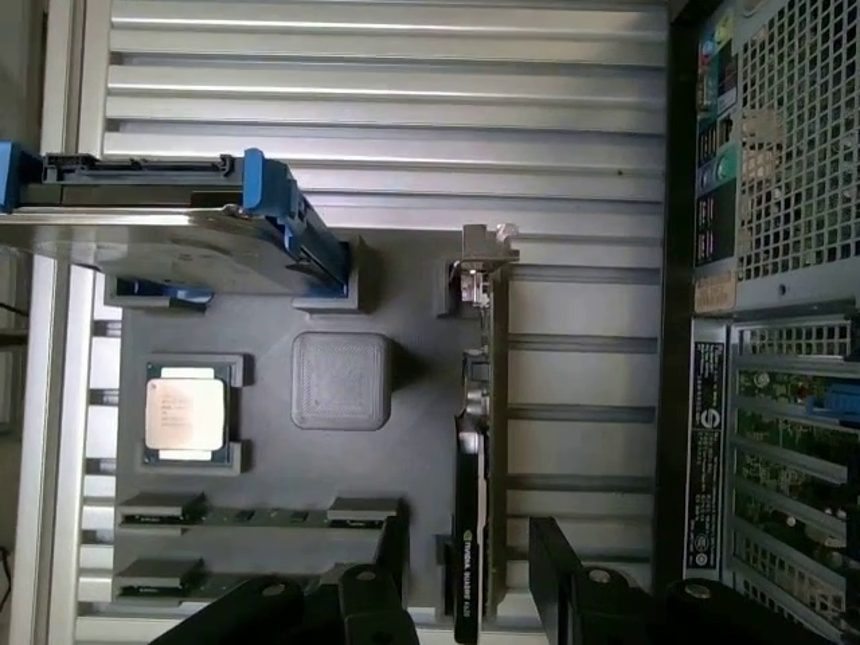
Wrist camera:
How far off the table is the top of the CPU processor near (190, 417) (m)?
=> Its top is 0.024m up.
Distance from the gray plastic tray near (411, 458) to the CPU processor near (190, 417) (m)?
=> I'd say 0.120m.
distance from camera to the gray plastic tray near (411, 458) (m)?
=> 0.290m or so.
